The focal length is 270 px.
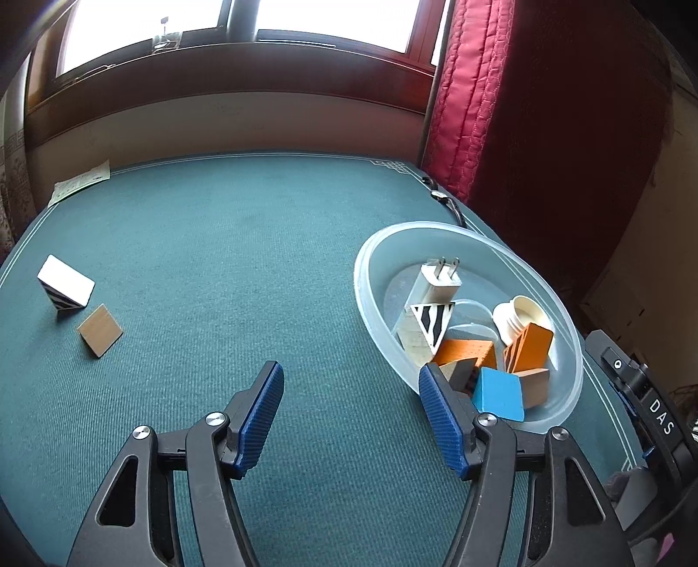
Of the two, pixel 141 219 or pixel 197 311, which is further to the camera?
pixel 141 219

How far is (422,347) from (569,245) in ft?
2.589

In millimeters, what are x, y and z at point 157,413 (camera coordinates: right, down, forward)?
(-113, 69, 117)

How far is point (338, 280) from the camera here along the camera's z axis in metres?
0.227

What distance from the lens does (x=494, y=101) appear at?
1.013 ft

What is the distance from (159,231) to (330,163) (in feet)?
1.043

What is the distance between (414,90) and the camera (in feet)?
1.558

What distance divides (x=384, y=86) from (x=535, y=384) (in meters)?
0.608

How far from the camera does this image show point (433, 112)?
17.72 inches

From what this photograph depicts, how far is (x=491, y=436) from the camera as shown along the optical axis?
0.214 ft

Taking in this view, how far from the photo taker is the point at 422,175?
49.7 centimetres

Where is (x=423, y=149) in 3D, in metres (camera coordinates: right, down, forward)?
(0.163, -0.319, 0.509)

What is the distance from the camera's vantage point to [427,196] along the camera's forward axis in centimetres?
41.4

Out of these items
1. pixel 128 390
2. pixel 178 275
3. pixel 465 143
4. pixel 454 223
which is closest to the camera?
pixel 128 390

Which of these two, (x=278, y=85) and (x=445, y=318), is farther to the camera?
(x=278, y=85)

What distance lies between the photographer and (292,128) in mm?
469

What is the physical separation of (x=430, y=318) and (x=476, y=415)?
99 millimetres
